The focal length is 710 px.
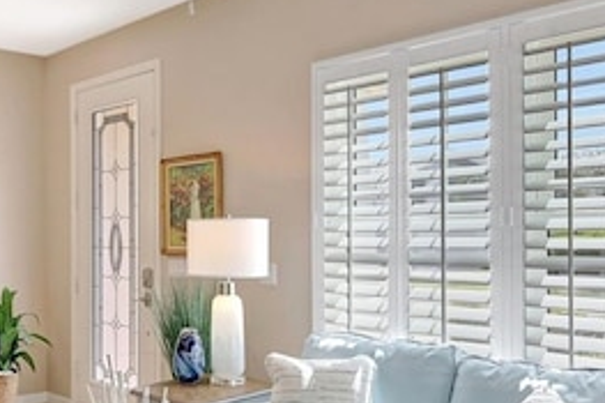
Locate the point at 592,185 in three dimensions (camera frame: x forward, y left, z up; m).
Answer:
(2.88, -1.00, 0.05)

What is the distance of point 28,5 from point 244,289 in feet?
7.13

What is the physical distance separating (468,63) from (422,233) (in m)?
0.73

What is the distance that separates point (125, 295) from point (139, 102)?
4.33 ft

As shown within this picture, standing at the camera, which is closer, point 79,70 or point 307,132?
point 307,132

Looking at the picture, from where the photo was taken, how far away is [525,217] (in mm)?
3026

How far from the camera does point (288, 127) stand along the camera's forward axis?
150 inches

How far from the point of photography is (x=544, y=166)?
3.00 m

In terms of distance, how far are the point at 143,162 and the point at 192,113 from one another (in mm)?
558

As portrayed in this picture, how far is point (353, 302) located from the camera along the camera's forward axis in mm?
3488

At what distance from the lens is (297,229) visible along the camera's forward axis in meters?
3.73

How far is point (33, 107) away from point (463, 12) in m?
3.45

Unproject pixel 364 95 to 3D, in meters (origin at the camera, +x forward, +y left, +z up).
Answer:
(3.51, -0.26, 0.49)

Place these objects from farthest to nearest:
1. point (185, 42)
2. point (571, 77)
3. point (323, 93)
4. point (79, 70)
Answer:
point (79, 70), point (185, 42), point (323, 93), point (571, 77)

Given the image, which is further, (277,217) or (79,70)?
(79,70)

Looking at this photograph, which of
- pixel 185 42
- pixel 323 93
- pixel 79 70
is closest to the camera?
pixel 323 93

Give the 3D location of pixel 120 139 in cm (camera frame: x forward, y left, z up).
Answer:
(482, 126, 43)

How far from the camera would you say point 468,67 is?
322 cm

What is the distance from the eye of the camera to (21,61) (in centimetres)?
528

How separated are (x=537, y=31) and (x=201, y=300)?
189cm

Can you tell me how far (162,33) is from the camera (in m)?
4.49

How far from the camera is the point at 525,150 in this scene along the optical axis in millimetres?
3041
